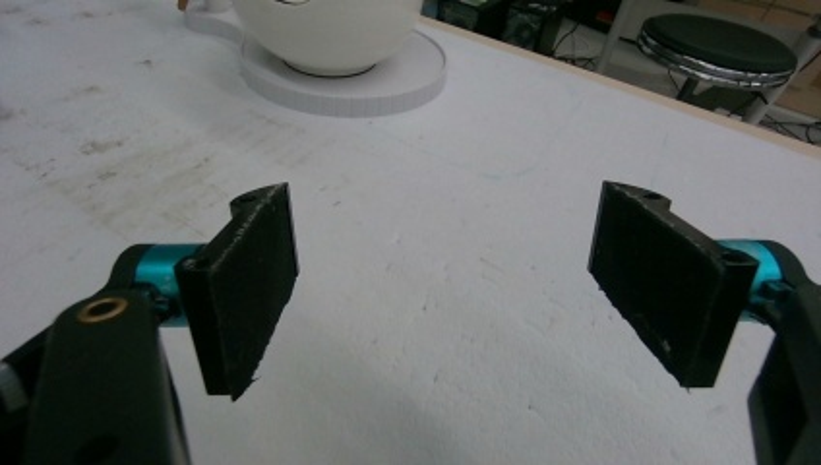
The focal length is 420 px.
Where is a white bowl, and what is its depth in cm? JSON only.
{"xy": [332, 35], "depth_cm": 26.5}
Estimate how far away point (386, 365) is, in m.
0.17
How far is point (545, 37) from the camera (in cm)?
166.5
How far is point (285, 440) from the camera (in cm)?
14.2
